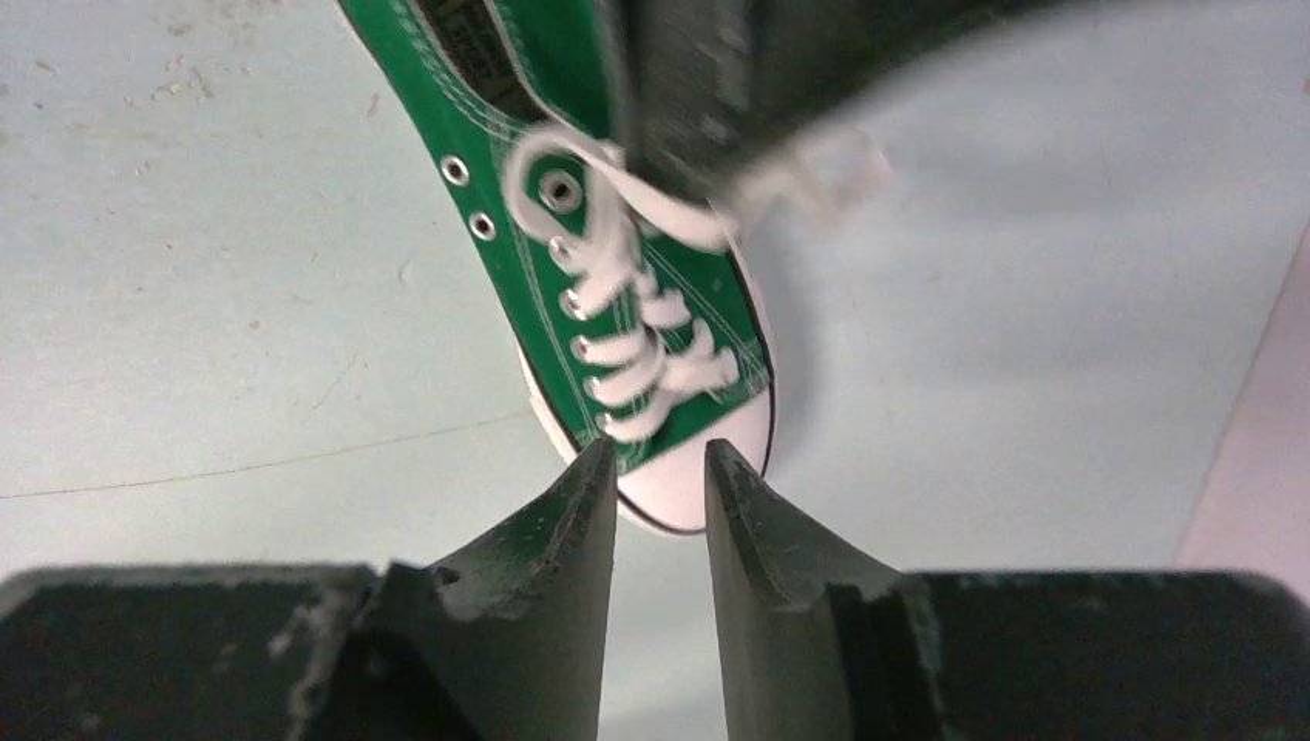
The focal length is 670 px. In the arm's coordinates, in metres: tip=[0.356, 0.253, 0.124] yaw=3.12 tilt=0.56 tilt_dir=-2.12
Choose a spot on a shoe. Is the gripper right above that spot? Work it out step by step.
Shoe: at (612, 258)
Going straight down, the gripper lands at: (601, 358)
Error right in the picture ≈ 0.001 m
Error up in the picture ≈ 0.033 m
Picture right, in the arm's axes = (cos(yaw), sin(yaw)) = (cos(3.12), sin(3.12)) = (-1.000, 0.022)
Picture up, in the arm's axes = (-sin(yaw), cos(yaw)) = (-0.022, -1.000)
Move = error right × picture right + error up × picture up = 0.001 × (-1.000, 0.022) + 0.033 × (-0.022, -1.000) = (-0.002, -0.033) m
Goal = tip + move = (0.356, 0.253) + (-0.002, -0.033) = (0.354, 0.220) m
Distance to move = √((-0.002)² + (-0.033)²) = 0.033 m
Lined up (within 0.02 m)? 0.033 ≥ 0.02, so no
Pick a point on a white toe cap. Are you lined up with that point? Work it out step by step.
White toe cap: at (661, 487)
Going straight down, the gripper lands at: (601, 358)
Error right in the picture ≈ 0.024 m
Error up in the picture ≈ -0.063 m
Picture right, in the arm's axes = (cos(yaw), sin(yaw)) = (cos(3.12), sin(3.12)) = (-1.000, 0.022)
Picture up, in the arm's axes = (-sin(yaw), cos(yaw)) = (-0.022, -1.000)
Move = error right × picture right + error up × picture up = 0.024 × (-1.000, 0.022) + (-0.063) × (-0.022, -1.000) = (-0.023, 0.064) m
Goal = tip + move = (0.356, 0.253) + (-0.023, 0.064) = (0.333, 0.317) m
Distance to move = √((-0.023)² + 0.064²) = 0.068 m
Lined up (within 0.02 m)? 0.068 ≥ 0.02, so no
